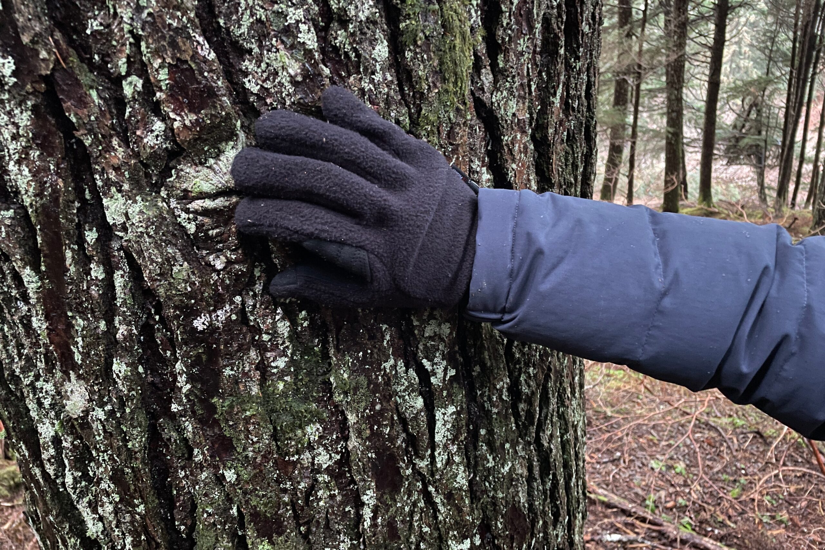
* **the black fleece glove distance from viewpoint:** 17.9 in
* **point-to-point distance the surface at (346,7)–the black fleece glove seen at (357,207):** 6.3 in
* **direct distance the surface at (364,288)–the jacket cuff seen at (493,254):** 4.4 in
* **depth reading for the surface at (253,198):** 17.9 in
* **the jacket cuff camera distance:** 19.3 in
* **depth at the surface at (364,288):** 18.6 in
